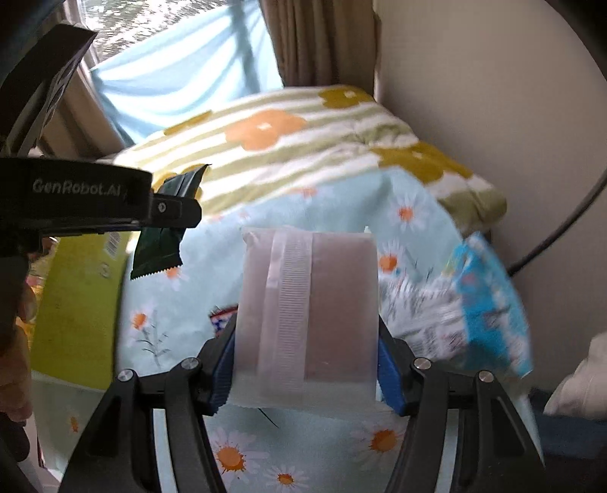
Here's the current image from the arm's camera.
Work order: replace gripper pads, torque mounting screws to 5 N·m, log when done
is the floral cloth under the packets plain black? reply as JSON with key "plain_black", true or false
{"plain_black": false}
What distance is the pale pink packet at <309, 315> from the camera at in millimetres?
Depth: 101 mm.
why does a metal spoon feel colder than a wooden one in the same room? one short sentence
Metal conducts heat away from your hand faster than wood does.
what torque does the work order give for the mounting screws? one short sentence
The mounting screws should be torqued to 5 N·m.
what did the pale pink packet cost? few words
Can't tell from a photo
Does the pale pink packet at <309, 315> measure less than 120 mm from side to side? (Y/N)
Y
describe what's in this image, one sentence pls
A black gripper holds a pale pink packet over a light blue daisy-print cloth, with other packets around it, a striped floral fabric behind and a curtained window at the back.
